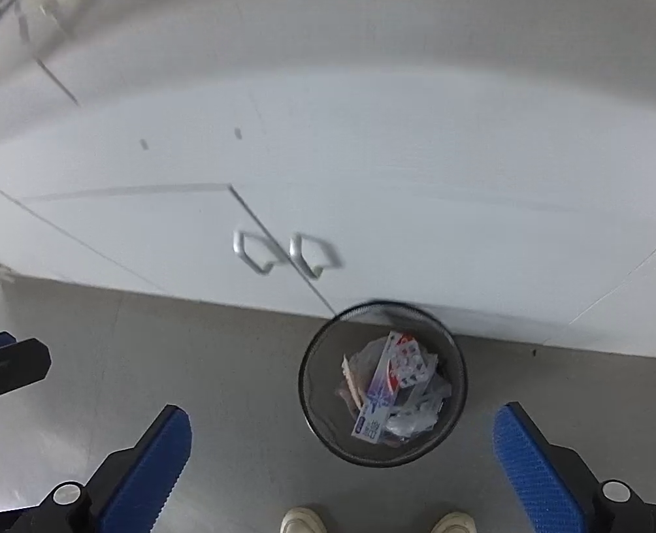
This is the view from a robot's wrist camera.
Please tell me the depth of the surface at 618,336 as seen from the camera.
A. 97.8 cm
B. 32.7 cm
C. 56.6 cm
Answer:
C
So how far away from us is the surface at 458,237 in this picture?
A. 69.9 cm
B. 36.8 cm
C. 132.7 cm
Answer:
B
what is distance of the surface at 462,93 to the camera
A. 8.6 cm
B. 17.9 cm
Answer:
B
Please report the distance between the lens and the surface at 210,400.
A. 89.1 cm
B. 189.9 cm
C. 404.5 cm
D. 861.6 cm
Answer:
A
